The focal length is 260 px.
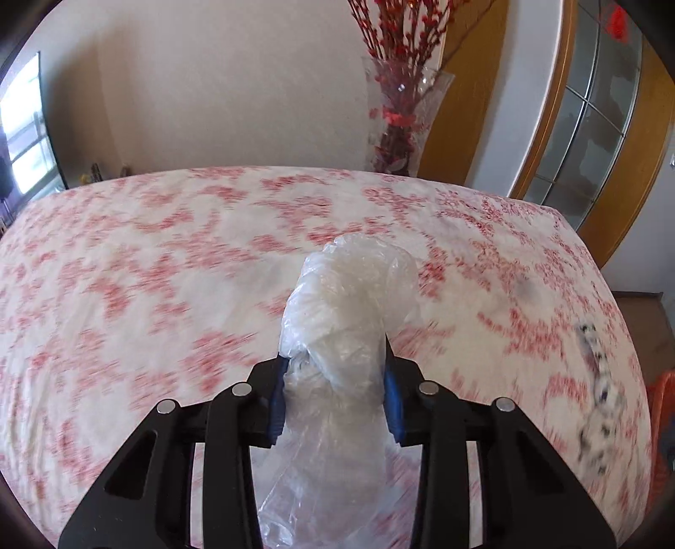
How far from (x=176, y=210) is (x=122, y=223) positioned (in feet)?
0.243

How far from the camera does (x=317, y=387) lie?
9.3cm

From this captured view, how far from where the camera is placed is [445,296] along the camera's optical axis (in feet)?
0.596

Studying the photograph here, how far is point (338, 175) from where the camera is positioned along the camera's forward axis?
0.285m

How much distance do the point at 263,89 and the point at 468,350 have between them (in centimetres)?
71.3

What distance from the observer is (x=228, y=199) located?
0.242 m

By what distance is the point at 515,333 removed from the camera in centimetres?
16.2

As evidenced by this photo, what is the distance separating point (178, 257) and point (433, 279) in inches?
8.09

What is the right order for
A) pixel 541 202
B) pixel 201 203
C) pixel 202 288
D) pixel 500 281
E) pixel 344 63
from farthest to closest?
pixel 541 202, pixel 344 63, pixel 201 203, pixel 500 281, pixel 202 288

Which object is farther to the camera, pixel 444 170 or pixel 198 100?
pixel 444 170

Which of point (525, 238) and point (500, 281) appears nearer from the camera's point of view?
point (500, 281)

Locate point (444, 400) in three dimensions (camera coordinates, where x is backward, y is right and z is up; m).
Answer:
(-0.068, 0.033, -0.038)

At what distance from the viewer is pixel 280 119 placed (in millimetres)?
603

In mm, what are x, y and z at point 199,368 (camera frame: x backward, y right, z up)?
(-131, -81, -56)

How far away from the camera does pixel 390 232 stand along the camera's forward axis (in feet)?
0.733

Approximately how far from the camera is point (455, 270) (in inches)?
7.85

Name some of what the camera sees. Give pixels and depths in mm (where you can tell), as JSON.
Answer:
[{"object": "flowered tablecloth", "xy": [127, 254], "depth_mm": 184}, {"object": "crumpled clear plastic bag", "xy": [346, 304]}, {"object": "crumpled black-and-white scrap", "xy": [599, 380]}]

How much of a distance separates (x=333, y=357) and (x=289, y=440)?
4.9cm
